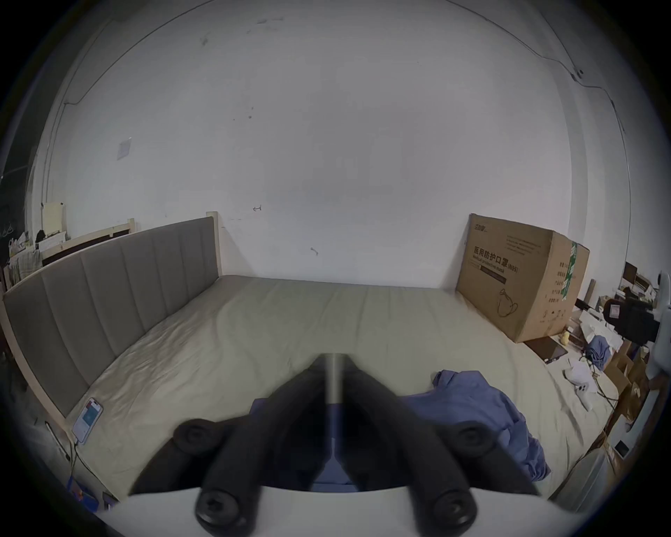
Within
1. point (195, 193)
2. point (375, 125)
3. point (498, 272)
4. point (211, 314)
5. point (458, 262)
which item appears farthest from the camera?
point (458, 262)

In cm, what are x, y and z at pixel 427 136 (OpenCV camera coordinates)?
(51.3, -74.4, 87.5)

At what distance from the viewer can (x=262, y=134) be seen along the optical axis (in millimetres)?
876

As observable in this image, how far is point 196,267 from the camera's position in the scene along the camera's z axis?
83.3 cm

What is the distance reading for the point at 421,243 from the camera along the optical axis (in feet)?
3.538

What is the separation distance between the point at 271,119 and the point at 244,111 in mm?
187

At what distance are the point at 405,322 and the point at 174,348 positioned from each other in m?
0.847

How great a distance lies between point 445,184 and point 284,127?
945 mm

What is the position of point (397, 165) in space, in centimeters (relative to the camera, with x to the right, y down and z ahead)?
(32.8, -55.4, 94.1)

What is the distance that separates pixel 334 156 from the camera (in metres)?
0.928

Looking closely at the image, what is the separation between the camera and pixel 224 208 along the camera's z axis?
1001 millimetres

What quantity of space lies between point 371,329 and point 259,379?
42.5cm

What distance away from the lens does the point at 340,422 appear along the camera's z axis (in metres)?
0.082

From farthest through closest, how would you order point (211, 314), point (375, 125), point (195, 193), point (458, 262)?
point (458, 262), point (195, 193), point (375, 125), point (211, 314)

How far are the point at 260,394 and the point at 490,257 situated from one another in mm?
1147

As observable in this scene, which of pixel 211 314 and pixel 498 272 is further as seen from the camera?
pixel 498 272

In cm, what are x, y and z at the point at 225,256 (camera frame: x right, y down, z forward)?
(-66.8, -7.7, 109.2)

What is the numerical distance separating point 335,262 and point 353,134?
715 mm

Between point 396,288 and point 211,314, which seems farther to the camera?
point 396,288

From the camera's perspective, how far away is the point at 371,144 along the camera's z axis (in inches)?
35.60

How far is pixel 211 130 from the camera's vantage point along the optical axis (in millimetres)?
840

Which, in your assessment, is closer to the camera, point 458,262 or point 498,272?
point 498,272

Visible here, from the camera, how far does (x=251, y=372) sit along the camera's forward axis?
45.4 centimetres
